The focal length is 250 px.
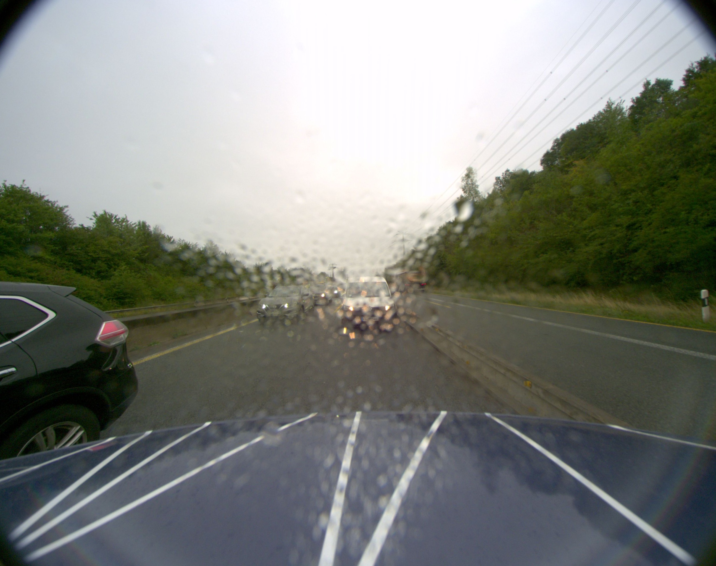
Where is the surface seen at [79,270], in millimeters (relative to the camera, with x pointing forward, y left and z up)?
(30472, 33860, 1859)

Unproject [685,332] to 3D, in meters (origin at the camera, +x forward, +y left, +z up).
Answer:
(6.90, -8.95, -1.29)

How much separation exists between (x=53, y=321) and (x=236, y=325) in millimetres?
9481

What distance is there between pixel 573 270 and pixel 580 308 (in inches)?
177

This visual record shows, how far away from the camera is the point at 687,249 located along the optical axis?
8805 millimetres

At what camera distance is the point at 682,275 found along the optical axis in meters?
10.0

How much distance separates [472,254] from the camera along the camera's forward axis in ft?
96.8

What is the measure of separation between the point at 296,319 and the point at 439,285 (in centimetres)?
3265

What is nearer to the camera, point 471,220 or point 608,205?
point 608,205

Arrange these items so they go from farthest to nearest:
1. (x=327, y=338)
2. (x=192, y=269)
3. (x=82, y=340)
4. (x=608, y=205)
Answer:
(x=192, y=269) > (x=608, y=205) > (x=327, y=338) > (x=82, y=340)

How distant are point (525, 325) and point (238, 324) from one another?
11521 millimetres

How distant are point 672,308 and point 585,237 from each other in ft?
20.4

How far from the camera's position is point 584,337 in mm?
6764

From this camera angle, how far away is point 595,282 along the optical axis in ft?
45.5

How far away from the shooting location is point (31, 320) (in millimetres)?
1940

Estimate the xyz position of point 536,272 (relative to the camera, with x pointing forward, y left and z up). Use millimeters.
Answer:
(16259, -11462, 893)

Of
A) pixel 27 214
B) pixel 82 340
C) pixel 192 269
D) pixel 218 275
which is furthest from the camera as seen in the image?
pixel 218 275

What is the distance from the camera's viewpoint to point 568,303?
12.4 m

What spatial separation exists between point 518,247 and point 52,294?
42.9 meters

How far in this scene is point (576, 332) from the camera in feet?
23.8

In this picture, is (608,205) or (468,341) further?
(608,205)

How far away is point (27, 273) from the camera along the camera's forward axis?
2271 centimetres

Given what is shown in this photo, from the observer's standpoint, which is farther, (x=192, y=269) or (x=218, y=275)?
(x=218, y=275)
